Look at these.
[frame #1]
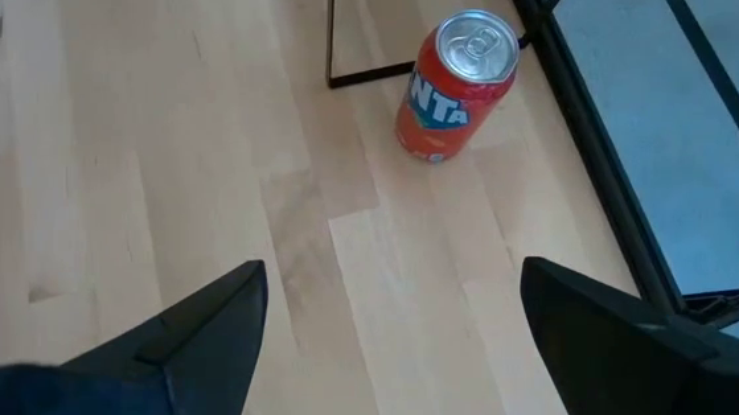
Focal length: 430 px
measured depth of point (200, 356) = 68 millimeters
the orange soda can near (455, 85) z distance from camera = 274 millimeters
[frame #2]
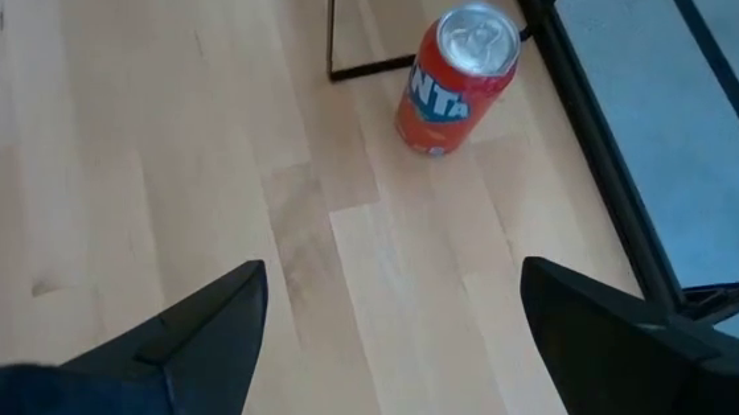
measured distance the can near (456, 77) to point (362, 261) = 159 millimeters
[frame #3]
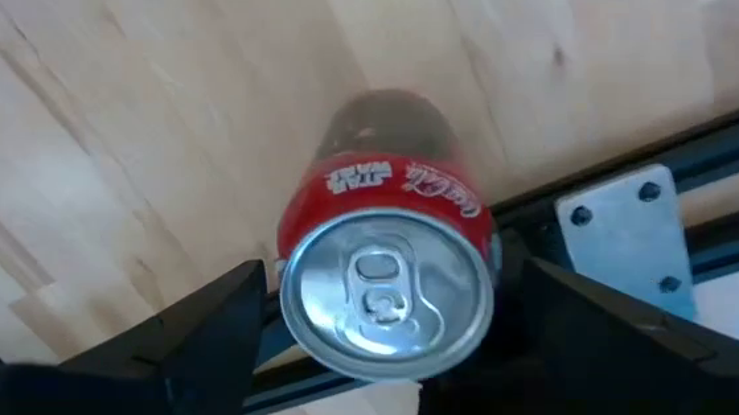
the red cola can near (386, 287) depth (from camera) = 107 millimeters
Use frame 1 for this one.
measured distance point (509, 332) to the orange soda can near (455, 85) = 201 millimeters
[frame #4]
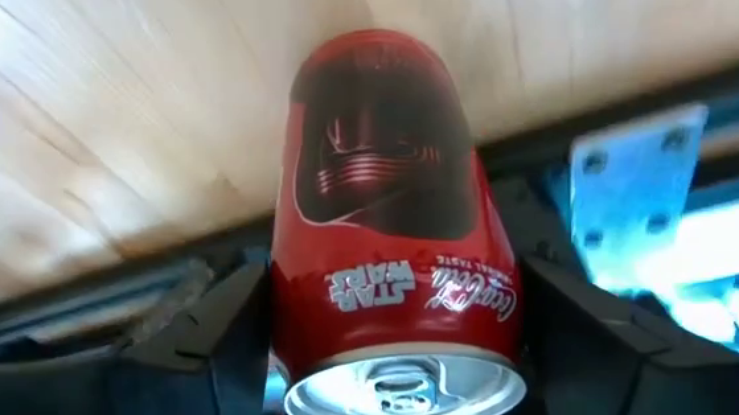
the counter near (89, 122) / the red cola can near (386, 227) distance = 162 millimeters
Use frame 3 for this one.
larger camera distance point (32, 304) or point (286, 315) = point (32, 304)
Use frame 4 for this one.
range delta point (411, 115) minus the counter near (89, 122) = -73 millimeters
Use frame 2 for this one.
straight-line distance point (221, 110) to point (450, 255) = 233 millimeters
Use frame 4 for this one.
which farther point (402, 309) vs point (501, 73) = point (501, 73)
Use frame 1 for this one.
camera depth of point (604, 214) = 388 millimeters
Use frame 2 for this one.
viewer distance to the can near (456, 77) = 274 millimeters
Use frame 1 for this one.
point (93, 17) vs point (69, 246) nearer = point (69, 246)
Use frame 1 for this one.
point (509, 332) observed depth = 348 millimeters
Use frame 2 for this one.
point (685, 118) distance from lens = 1437 millimeters
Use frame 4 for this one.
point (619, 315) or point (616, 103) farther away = point (616, 103)
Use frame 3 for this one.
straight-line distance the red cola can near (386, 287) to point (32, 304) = 287 millimeters
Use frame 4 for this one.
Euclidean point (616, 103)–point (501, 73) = 55 millimeters
